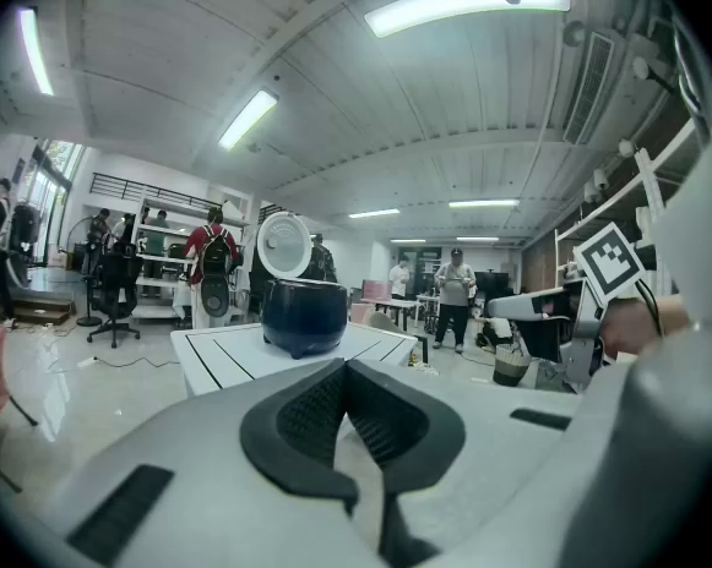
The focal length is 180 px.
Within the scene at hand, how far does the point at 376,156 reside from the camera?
2.40 meters

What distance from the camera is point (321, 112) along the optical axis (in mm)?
1623

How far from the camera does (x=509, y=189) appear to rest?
103.47 inches

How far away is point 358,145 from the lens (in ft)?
7.33

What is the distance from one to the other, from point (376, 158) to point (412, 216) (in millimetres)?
2661

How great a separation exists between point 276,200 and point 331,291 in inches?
170.03

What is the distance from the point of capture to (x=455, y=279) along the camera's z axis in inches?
106.72

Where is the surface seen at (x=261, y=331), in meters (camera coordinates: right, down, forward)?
(-0.386, 0.200, 0.698)

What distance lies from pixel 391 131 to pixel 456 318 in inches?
115.68

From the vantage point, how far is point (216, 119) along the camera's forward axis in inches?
55.15

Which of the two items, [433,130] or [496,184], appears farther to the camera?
[496,184]

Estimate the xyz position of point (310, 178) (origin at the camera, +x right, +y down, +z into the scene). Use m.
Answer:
(-0.866, -2.055, 3.166)

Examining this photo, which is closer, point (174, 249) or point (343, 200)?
point (174, 249)

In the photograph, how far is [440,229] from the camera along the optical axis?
17.726ft

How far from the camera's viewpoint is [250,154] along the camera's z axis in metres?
2.37

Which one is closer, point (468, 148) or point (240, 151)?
point (468, 148)

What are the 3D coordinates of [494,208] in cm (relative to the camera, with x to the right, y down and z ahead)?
(318.5, -165.9, 347.7)

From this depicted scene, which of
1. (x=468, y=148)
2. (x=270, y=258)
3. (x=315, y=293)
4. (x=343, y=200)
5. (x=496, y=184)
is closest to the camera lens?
(x=315, y=293)

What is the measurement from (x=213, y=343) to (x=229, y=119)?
266.5cm

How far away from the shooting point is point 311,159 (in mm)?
2646

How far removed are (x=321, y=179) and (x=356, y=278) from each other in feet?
10.99

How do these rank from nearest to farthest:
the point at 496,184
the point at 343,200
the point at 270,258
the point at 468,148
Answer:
the point at 270,258 → the point at 468,148 → the point at 496,184 → the point at 343,200

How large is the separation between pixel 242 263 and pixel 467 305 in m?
4.09
